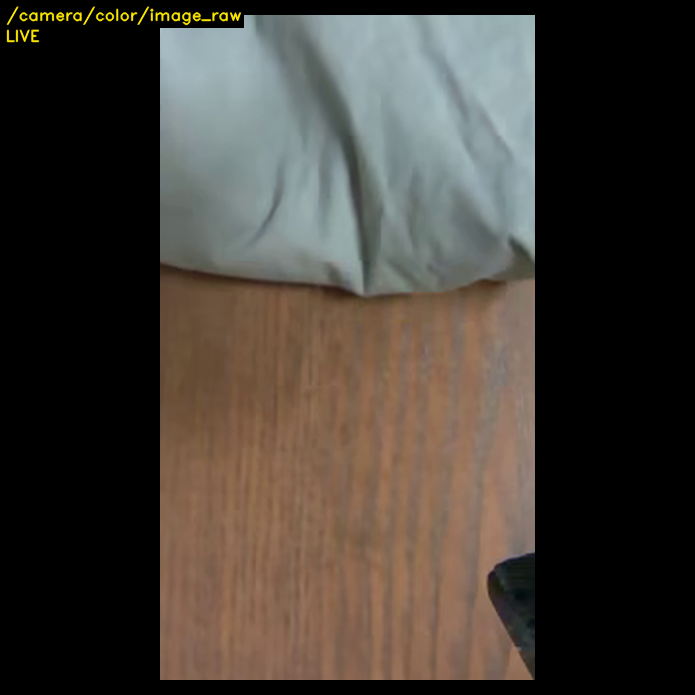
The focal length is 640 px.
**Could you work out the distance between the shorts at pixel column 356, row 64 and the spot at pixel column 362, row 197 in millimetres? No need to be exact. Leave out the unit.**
65

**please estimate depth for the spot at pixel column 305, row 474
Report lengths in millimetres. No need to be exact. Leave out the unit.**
318

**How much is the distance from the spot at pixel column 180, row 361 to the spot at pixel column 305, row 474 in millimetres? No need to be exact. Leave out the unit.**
85

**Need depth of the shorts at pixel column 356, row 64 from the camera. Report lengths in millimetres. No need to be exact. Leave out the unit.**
294

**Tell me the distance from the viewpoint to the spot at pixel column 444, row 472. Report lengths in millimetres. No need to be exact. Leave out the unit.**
311

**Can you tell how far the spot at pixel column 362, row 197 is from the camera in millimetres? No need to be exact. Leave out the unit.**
301

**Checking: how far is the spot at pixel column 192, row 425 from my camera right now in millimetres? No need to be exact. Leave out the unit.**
325

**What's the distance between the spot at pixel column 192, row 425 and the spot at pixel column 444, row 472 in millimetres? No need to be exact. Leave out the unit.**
125

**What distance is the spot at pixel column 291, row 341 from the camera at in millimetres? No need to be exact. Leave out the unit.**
322

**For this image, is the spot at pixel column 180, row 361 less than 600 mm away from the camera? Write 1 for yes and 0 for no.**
1

